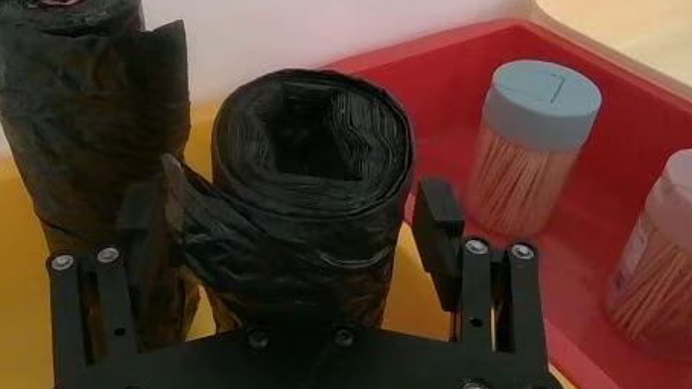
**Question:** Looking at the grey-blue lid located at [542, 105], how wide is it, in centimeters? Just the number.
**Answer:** 4.7

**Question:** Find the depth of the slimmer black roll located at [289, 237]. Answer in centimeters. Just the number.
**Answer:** 11.3

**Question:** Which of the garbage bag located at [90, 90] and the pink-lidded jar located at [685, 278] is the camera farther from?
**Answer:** pink-lidded jar

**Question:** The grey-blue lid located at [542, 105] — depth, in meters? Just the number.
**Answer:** 0.269

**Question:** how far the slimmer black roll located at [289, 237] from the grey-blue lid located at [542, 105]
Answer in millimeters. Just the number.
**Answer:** 198

